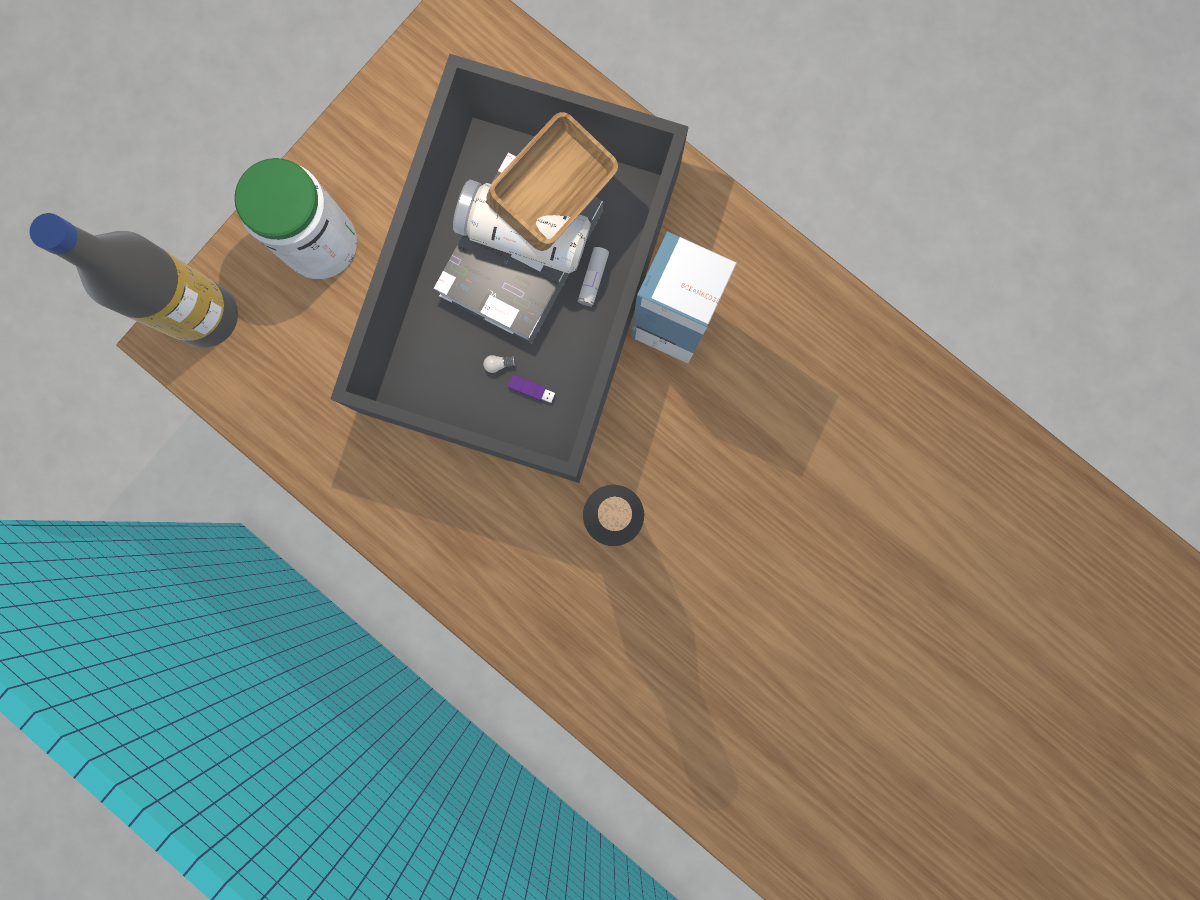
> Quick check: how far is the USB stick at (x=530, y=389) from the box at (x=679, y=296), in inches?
9.6
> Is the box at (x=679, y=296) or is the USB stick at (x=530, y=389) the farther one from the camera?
USB stick
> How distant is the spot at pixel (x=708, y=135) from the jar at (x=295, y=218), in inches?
49.0
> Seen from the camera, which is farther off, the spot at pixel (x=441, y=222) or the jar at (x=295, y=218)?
spot at pixel (x=441, y=222)
